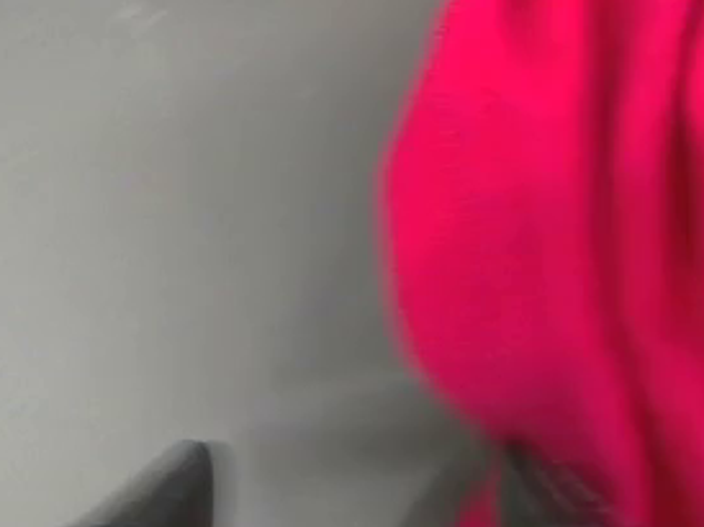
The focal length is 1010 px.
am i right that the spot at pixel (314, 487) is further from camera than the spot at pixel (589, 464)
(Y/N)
Y
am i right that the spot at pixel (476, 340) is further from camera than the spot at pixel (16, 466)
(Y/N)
N
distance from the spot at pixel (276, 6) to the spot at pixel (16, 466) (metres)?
About 0.085 meters
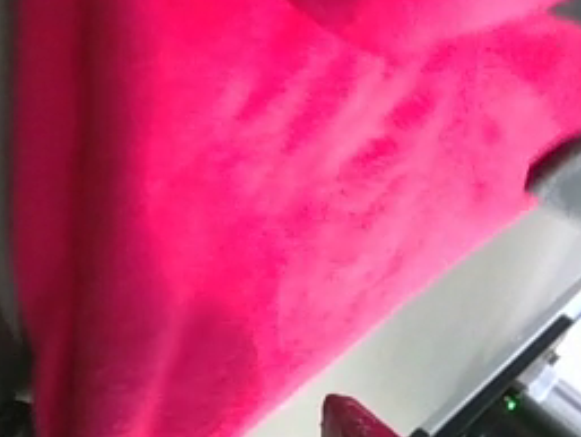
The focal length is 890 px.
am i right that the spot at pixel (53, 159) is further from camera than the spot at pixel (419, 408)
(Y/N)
N
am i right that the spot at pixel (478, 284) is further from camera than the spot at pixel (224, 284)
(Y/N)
Y
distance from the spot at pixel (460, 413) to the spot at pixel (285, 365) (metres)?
About 0.438 meters
